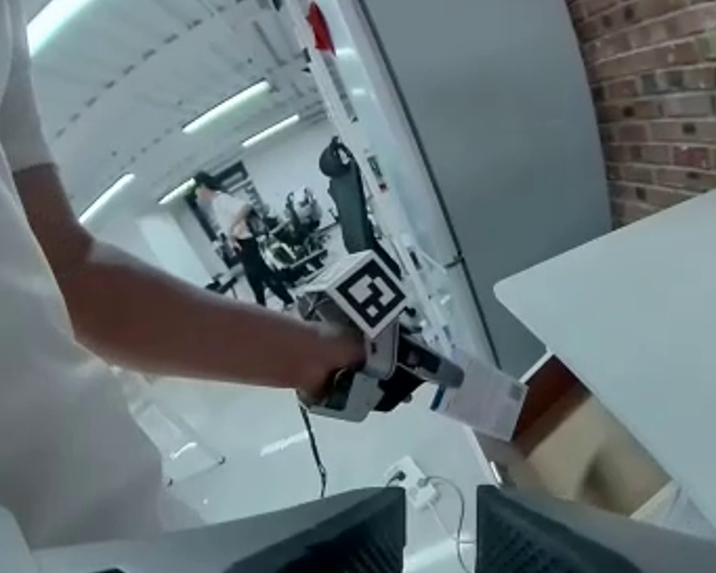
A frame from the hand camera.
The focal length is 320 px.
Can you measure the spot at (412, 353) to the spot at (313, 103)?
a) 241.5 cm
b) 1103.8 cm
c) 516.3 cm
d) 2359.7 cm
c) 516.3 cm
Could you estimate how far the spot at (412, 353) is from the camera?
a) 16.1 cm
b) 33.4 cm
b) 33.4 cm
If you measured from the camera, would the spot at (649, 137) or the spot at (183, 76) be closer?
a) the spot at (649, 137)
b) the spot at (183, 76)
a) the spot at (649, 137)
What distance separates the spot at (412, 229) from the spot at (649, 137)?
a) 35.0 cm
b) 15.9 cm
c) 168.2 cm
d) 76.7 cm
d) 76.7 cm
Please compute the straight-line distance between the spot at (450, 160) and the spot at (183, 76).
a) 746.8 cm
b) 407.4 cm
b) 407.4 cm
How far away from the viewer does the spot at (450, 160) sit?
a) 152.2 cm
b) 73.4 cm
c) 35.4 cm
b) 73.4 cm
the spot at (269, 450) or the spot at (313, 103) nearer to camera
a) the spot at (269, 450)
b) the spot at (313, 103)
a) the spot at (269, 450)
